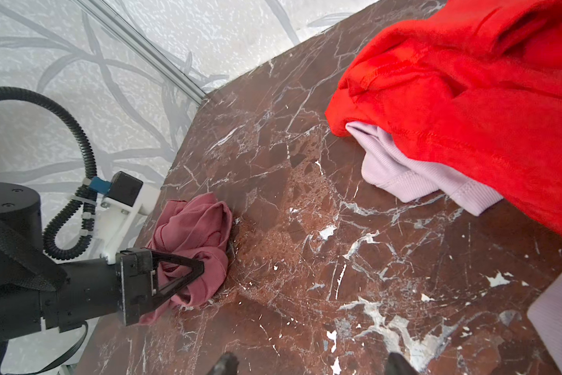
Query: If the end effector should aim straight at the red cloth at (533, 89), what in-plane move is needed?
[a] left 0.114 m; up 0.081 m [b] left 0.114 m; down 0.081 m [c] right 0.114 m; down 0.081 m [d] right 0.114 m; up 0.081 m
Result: [d]
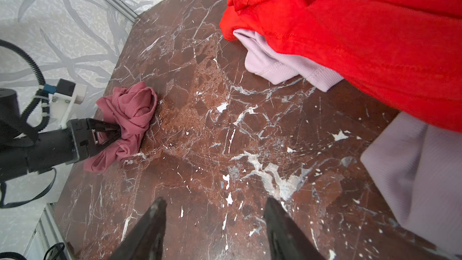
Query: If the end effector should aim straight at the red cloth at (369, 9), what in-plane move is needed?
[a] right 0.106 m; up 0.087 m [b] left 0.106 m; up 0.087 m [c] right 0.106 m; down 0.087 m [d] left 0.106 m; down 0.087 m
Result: [a]
